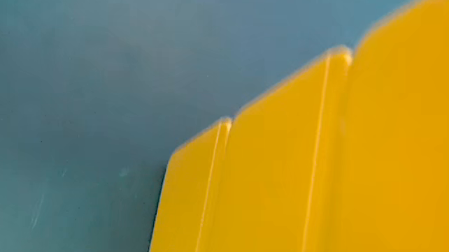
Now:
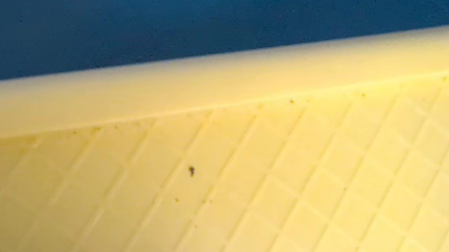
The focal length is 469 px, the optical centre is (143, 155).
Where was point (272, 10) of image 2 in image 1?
out of view
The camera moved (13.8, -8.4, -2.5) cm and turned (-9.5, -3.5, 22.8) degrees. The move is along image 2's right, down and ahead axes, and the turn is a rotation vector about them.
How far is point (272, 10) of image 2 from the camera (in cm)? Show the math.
Match in image 1: out of view, so can't triangulate
Estimated depth: about 36.6 cm
